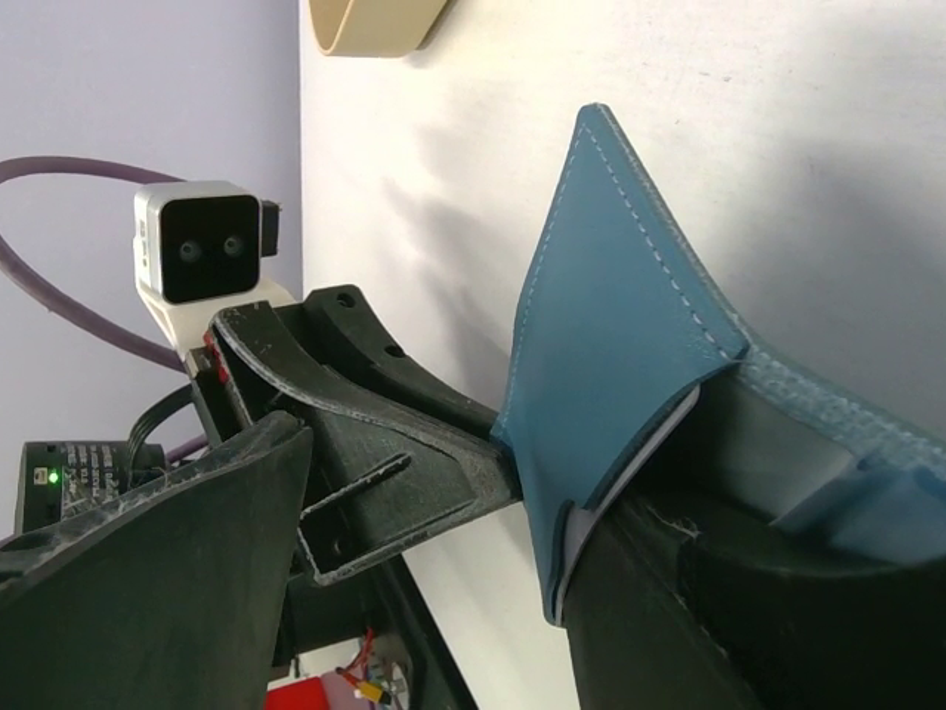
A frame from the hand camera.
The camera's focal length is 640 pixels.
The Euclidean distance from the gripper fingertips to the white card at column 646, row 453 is 6.9 cm.
